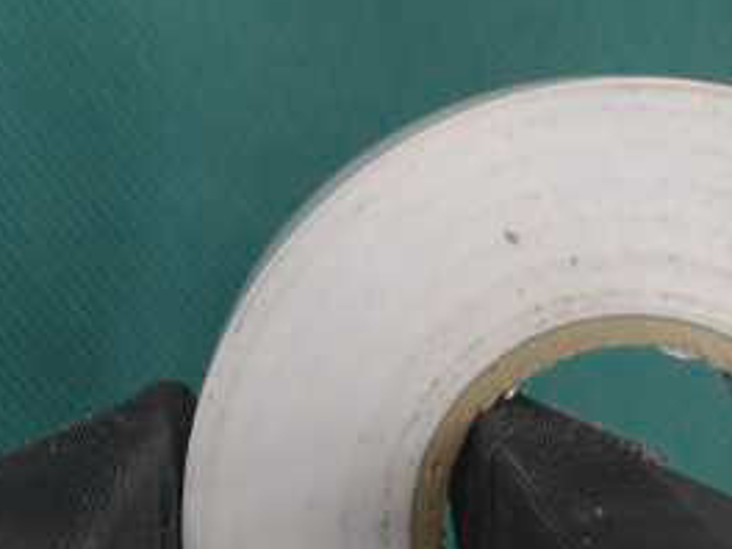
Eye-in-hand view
What's the depth to the point at (225,145)? No need to be exact. Answer: ~216mm.
Is the point at (306,81) or is the point at (151,517) the farther one from the camera? Answer: The point at (306,81).
How much is the distance from the point at (611,544) to the point at (151,517)? No need to be exact. Answer: ~46mm.
what is distance of the point at (486,544) to the camera
No need to be exact. Answer: ~132mm.
